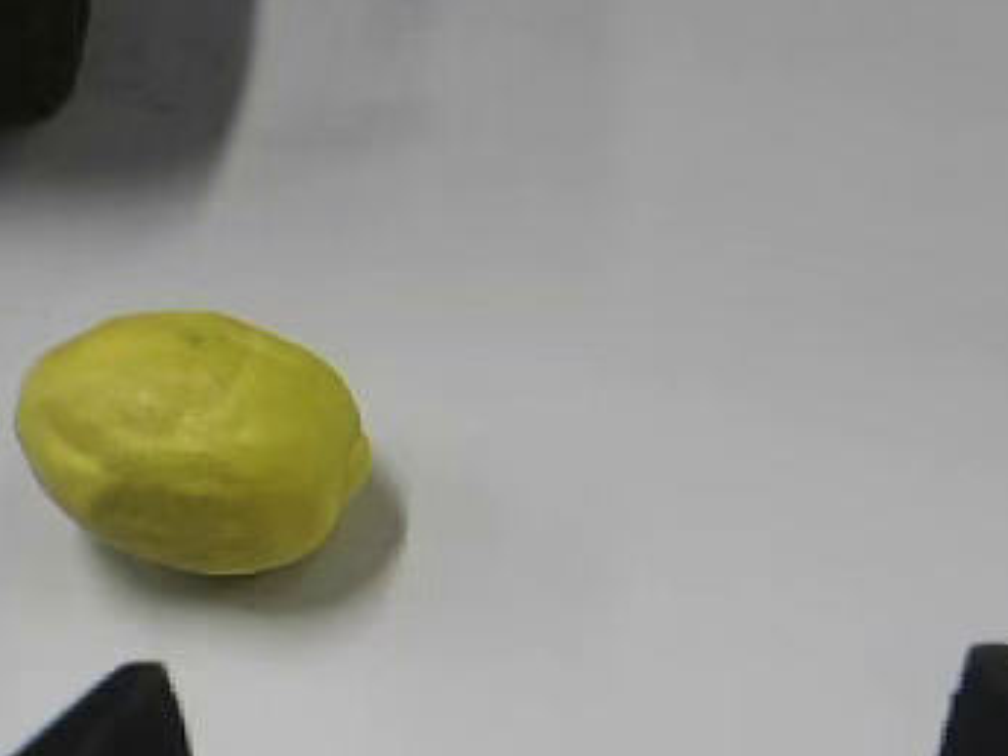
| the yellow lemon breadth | 86 millimeters |
